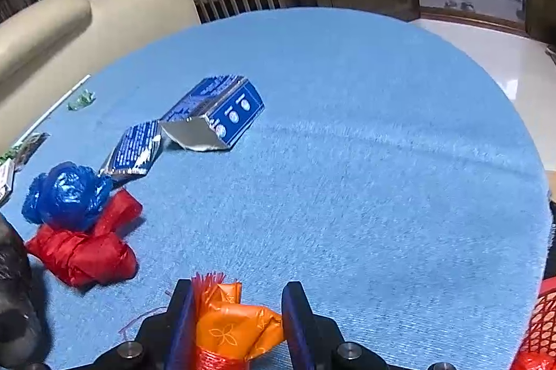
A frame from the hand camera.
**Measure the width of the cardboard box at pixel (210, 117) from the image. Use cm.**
9.8 cm

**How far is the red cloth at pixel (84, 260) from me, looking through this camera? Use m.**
0.218 m

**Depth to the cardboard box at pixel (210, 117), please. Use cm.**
28.8 cm

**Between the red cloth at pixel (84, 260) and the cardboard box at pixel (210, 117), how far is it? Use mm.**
164 mm

